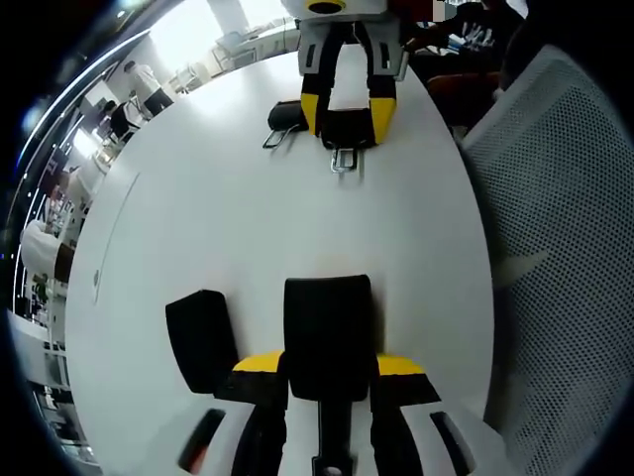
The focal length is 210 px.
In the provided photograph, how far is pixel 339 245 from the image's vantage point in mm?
151

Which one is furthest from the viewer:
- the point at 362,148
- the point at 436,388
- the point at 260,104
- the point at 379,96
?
the point at 260,104

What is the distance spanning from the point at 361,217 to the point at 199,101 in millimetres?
488

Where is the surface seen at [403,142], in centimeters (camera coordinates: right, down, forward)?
(7.6, -10.9, 17.7)

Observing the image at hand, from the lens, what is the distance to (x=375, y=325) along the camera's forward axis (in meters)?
0.13

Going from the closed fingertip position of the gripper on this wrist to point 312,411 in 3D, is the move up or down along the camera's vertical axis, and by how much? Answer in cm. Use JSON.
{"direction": "down", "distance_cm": 4.8}

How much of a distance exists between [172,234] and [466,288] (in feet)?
0.91

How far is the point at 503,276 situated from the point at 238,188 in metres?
0.26

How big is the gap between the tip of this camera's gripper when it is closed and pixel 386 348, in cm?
3.6

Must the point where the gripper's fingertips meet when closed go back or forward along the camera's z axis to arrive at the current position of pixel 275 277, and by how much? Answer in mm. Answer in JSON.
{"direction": "forward", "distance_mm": 35}

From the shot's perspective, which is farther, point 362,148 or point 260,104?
point 260,104

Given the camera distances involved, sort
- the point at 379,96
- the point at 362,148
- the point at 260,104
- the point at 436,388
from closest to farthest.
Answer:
the point at 436,388
the point at 379,96
the point at 362,148
the point at 260,104

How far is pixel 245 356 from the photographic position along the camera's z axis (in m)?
0.13

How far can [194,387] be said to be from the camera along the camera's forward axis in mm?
109

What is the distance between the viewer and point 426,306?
0.13 meters

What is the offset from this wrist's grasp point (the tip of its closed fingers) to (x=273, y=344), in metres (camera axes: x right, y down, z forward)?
(-0.040, 0.005, 0.018)

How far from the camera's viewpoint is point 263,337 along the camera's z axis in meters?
0.14

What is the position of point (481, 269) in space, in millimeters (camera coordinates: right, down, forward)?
(117, 12, 127)

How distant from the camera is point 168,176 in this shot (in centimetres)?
22.9

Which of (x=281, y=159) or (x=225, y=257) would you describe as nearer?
(x=225, y=257)

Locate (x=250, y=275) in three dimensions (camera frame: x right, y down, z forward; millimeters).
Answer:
(-59, 17, 154)

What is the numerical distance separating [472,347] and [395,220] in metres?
0.11

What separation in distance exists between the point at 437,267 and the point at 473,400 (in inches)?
4.19

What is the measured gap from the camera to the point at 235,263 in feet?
0.52

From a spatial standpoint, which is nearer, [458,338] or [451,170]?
[458,338]

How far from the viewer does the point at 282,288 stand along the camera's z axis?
147mm

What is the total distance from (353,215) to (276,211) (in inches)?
2.48
